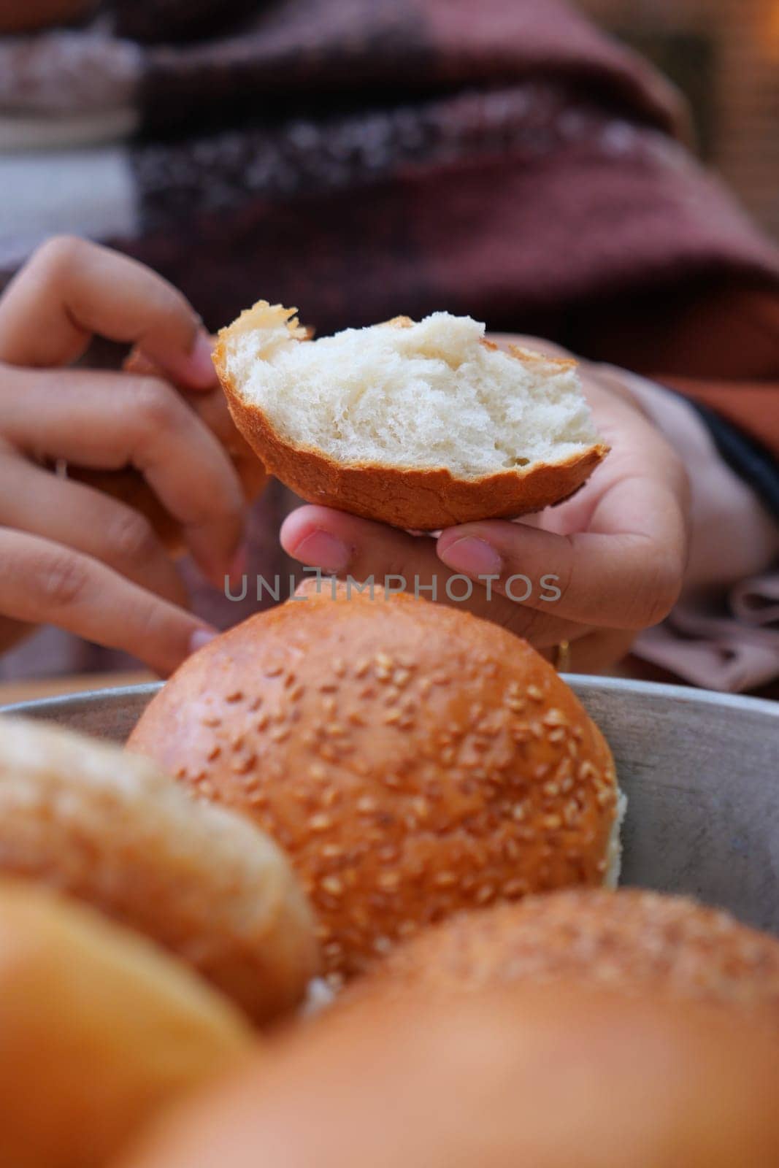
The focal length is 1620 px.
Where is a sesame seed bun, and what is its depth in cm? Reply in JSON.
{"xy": [391, 761], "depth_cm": 32.0}
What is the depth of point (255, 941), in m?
0.266
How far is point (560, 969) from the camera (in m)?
0.258
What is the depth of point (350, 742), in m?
0.322
